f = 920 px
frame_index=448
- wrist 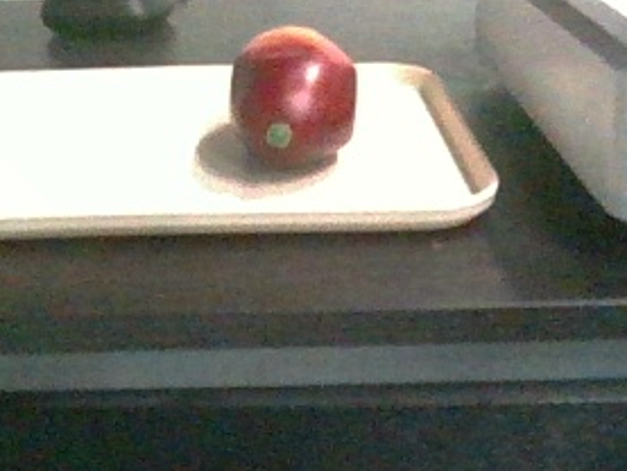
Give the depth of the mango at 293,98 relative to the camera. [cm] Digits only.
40.6
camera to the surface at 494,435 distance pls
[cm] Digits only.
33.7
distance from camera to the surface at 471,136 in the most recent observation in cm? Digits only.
44.4
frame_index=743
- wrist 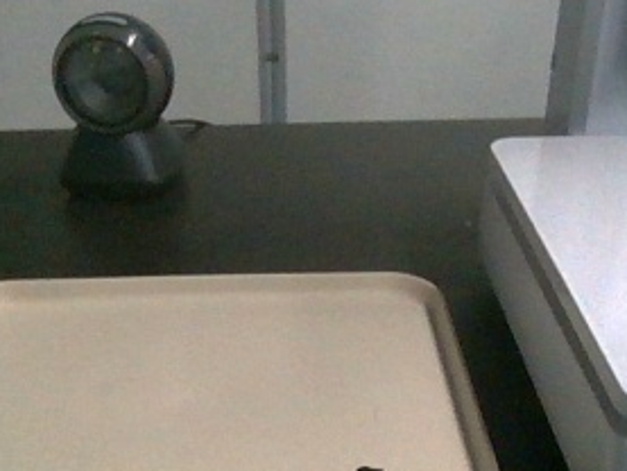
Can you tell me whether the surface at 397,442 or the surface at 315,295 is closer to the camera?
surface at 397,442
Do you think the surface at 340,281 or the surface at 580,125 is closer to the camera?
surface at 340,281
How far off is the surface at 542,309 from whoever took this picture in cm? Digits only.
44.0
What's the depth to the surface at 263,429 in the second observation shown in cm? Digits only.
45.5
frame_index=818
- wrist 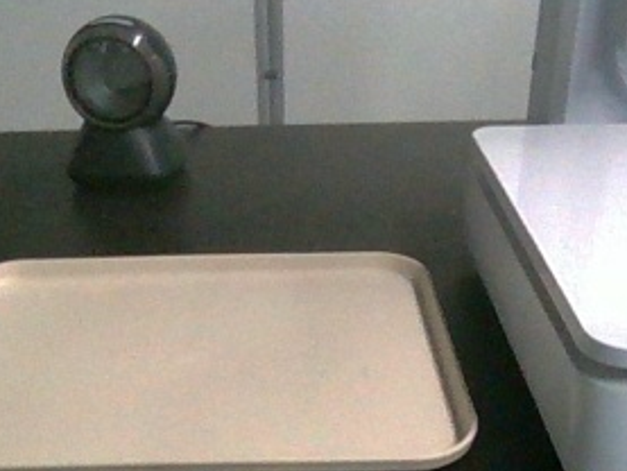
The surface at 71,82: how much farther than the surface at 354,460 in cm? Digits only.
32.9
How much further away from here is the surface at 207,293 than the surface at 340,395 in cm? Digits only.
10.7
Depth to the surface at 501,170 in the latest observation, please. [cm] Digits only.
53.9
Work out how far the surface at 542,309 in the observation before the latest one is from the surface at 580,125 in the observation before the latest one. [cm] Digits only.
26.5
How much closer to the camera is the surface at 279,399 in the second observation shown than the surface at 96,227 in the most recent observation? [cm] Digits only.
21.6
